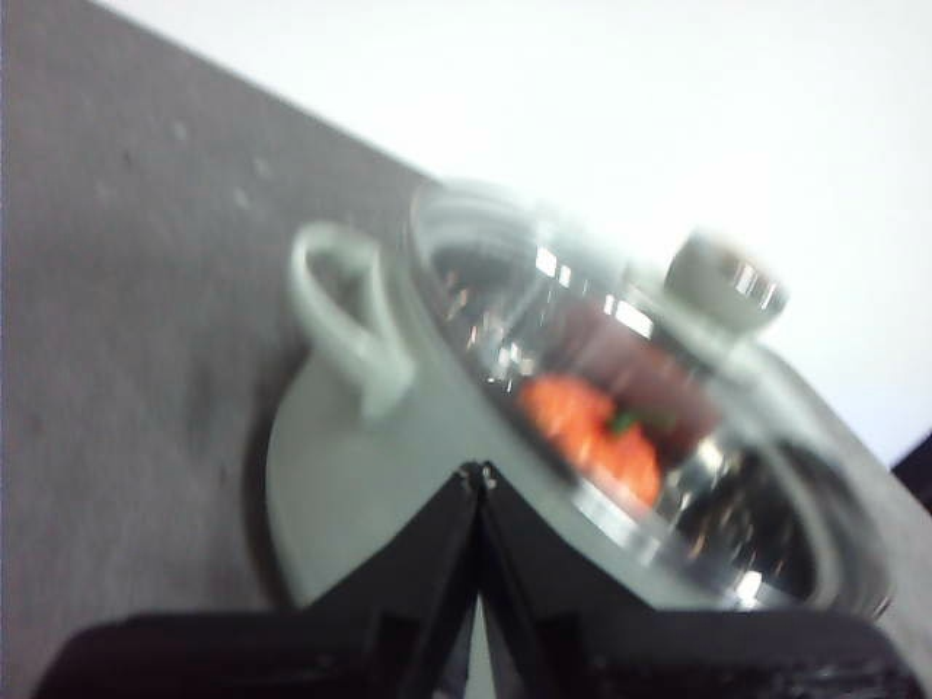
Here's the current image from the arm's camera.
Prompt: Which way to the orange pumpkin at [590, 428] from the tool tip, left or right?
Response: right

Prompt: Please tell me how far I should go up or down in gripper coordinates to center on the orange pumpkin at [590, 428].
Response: down by 2.7 in

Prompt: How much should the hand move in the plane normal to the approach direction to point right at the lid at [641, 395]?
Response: right by 3.3 in; down by 2.7 in

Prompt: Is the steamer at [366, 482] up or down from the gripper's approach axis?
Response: down

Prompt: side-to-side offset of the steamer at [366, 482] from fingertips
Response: left by 1.5 in

